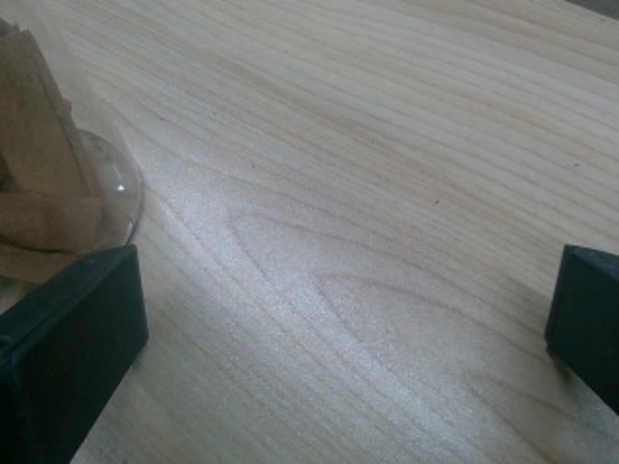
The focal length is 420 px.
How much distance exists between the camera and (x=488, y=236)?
0.114 meters

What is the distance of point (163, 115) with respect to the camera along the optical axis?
13.4cm

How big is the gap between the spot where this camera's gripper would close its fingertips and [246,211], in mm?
30

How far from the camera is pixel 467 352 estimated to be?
0.098m

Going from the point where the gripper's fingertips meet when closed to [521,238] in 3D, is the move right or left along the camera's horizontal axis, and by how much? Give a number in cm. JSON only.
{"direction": "right", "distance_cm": 4.9}

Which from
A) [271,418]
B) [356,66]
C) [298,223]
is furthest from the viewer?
[356,66]

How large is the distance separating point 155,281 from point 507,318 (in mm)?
88

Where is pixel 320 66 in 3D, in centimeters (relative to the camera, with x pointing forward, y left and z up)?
(14.5, -0.4, 5.7)

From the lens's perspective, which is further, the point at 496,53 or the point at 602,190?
the point at 496,53

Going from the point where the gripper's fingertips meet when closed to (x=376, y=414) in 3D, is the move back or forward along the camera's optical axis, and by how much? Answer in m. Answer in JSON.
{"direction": "back", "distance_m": 0.022}

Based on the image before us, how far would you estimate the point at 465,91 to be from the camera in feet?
0.457

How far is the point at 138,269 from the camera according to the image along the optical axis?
0.083m

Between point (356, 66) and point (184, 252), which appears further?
point (356, 66)

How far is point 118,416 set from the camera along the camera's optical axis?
0.296ft

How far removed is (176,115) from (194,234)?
4.5cm

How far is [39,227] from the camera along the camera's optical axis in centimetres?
8.6

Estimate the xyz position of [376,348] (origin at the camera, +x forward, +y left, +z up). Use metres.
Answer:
(0.098, -0.016, -0.027)

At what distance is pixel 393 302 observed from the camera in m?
0.104

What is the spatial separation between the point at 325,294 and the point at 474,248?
0.042 m

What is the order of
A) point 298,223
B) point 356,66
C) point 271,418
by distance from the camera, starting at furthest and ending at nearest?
point 356,66
point 298,223
point 271,418

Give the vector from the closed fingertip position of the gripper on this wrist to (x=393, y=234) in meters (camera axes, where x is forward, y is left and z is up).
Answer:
(0.001, -0.014, 0.008)

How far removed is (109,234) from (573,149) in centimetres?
13.5

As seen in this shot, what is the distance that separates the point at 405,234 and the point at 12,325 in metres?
0.088

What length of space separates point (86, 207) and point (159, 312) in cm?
3.0

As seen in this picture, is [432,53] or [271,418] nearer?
[271,418]

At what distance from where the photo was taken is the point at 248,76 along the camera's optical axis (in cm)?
14.2

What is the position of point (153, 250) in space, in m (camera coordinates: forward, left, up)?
(0.111, 0.041, -0.005)
